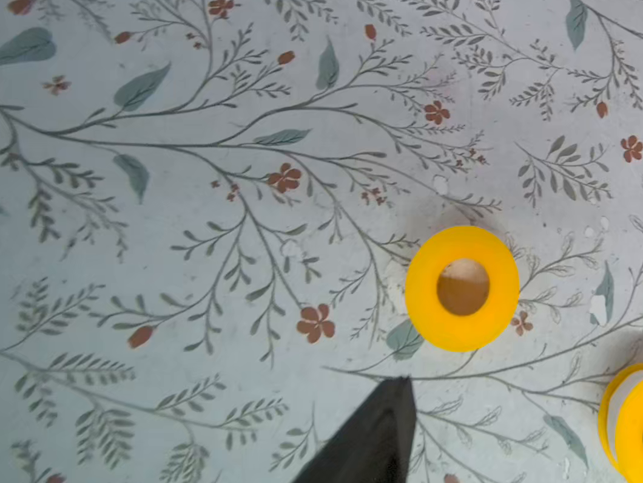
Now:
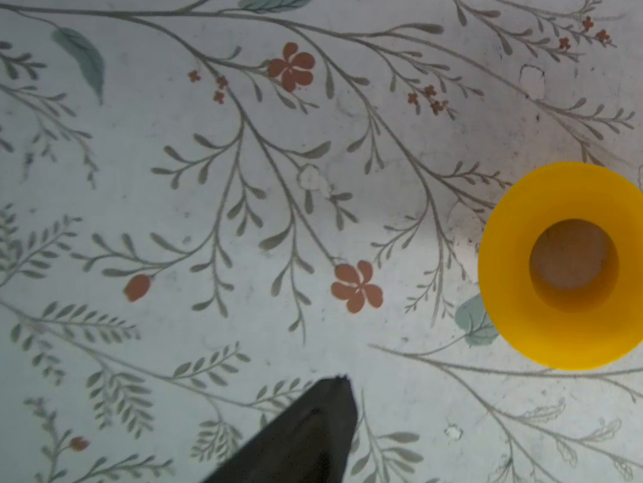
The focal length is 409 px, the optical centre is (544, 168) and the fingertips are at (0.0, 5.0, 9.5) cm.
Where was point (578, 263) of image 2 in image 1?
[469, 296]
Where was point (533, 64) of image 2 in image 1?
[441, 174]
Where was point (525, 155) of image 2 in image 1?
[435, 228]
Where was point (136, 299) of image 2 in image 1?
[137, 346]
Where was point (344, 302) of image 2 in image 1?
[305, 335]
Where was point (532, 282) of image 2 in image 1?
[441, 310]
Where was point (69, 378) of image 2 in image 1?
[61, 419]
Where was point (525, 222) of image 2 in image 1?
[435, 269]
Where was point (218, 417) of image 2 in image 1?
[191, 439]
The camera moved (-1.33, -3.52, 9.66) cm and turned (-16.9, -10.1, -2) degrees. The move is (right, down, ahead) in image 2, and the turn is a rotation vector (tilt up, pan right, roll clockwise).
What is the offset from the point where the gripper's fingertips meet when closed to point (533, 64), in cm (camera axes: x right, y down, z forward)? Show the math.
Match in image 1: (441, 174)
Lens distortion: small
Corrected for the turn = (441, 174) rotated by (16.9, 10.1, 2) degrees = (515, 49)
Disparity in x = 515 - 533 = -18 px
Pixels from centre = 515 - 544 = -29 px
Depth = (focal length × move right - pixels from centre × move ahead) / disparity = (409 × (-1.33) - (-29) × 9.66) / (-18) = (-543.97 - (-280.14)) / (-18) = -263.83 / (-18) = 14.7 cm
Right of the camera ≈ -0.4 cm
Down from the camera ≈ -3.5 cm
From the fingertips = (right, down, depth) - fingertips = (-0.4, -3.5, 14.7) - (0.0, 5.0, 9.5) = (-0.4, -8.5, 5.2) cm
Would the fingertips close on that exact spot? no
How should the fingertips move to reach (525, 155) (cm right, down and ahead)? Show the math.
Match in image 1: (435, 228)
Lens distortion: small, but non-square pixels can throw off triangulation
Estimated depth ≈ 14.2 cm
Right of the camera = (x - centre x) × depth / focal length = (525 - 544) × 14.2 / 409 = -0.7 cm
Down from the camera = (y - centre y) × depth / focal length = (155 - 168) × 14.2 / 409 = -0.5 cm
From the fingertips = (right, down, depth) - fingertips = (-0.7, -0.5, 14.2) - (0.0, 5.0, 9.5) = (-0.7, -5.5, 4.7) cm
Would the fingertips close on that exact spot? no
